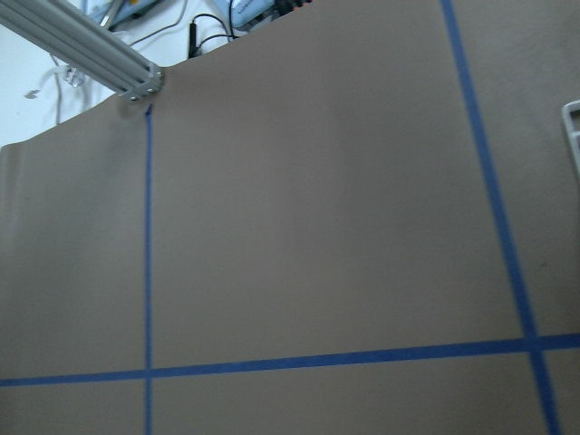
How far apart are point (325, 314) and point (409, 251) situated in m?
0.10

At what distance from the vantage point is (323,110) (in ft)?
1.48

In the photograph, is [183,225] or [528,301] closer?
[528,301]

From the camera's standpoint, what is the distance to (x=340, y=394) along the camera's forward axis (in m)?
0.37

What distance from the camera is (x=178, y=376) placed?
458 mm

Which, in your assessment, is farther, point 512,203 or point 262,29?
point 262,29

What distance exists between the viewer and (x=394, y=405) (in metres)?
0.35

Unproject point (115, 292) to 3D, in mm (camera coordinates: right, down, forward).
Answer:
(-225, 98, 537)

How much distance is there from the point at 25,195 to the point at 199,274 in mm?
414

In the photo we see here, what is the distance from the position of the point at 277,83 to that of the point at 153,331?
32.4 centimetres

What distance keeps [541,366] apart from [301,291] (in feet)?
0.68

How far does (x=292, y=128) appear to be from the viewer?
1.522 ft

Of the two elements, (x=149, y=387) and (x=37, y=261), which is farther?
(x=37, y=261)

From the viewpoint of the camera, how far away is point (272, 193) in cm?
45.6

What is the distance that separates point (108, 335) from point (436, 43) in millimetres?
502

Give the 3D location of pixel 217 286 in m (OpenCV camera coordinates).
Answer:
(-0.082, 0.078, 0.462)

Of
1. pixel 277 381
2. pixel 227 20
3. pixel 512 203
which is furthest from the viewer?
pixel 227 20

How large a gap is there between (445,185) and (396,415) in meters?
0.20

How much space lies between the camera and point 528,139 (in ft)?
1.13

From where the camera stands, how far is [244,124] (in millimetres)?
500

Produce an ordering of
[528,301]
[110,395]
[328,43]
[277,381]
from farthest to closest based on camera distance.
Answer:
[110,395] > [328,43] > [277,381] > [528,301]

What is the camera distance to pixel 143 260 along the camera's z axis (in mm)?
526

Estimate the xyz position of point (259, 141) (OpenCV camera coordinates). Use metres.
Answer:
(-0.036, -0.086, 0.482)
